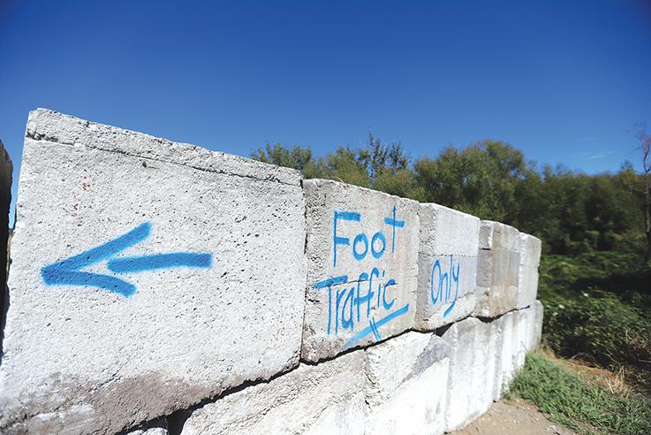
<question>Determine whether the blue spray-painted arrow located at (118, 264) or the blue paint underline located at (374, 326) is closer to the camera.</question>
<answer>The blue spray-painted arrow, by the look of it.</answer>
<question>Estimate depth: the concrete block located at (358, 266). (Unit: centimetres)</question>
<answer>Around 164.7cm.</answer>
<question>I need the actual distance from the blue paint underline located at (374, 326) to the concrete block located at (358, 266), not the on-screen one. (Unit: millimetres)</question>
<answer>Roughly 286mm.</answer>
